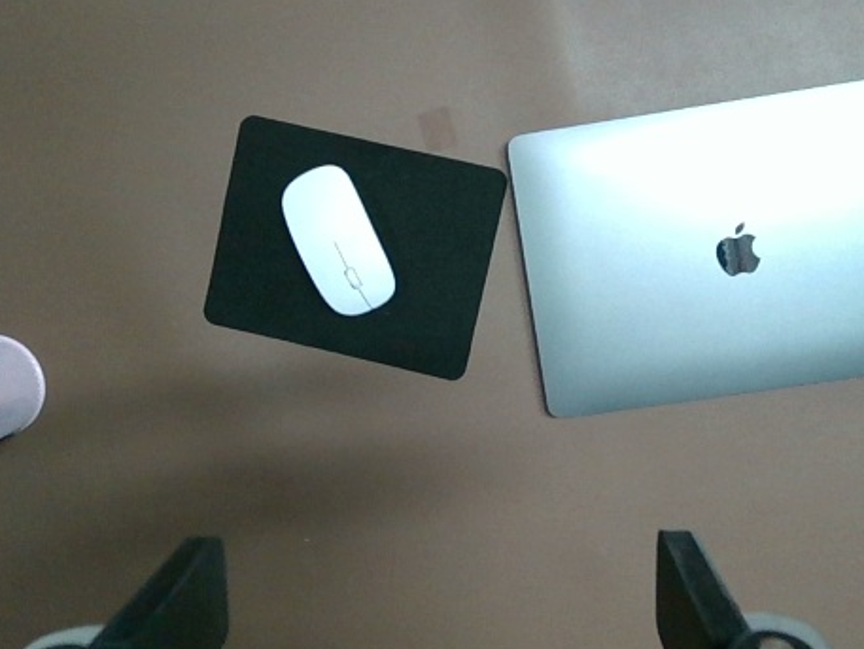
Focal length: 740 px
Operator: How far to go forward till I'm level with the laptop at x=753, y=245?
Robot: about 36.9 cm
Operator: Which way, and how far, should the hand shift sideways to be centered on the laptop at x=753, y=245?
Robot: right: 19.8 cm
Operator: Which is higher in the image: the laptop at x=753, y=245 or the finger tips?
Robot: the laptop at x=753, y=245
